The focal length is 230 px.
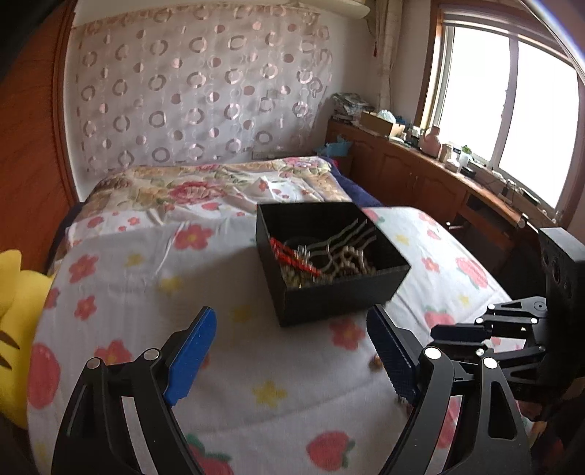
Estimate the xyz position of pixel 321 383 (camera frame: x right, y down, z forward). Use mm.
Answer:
(24, 108, 157)

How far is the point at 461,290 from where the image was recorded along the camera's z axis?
257mm

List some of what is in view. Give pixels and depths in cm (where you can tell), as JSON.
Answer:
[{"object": "red cord", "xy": [292, 256]}, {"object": "flowered bedspread", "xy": [146, 292], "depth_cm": 19.8}]

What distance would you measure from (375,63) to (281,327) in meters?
2.413

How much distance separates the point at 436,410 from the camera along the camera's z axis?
4.1 centimetres

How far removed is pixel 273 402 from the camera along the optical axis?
0.462ft

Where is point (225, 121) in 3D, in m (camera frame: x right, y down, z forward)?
(-0.563, -1.077, 1.628)

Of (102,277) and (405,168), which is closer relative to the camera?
(102,277)

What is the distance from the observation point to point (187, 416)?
118 mm

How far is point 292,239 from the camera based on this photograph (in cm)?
27.9

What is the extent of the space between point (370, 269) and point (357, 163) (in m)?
1.797

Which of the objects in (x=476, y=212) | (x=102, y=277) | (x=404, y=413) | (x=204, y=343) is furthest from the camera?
(x=476, y=212)

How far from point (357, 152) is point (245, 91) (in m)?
1.091

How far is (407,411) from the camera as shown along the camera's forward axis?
13.4 centimetres

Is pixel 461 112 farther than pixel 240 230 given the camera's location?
Yes

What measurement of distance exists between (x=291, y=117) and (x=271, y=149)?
357 mm

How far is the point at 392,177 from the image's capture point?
1.476m

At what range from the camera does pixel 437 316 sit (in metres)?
0.220
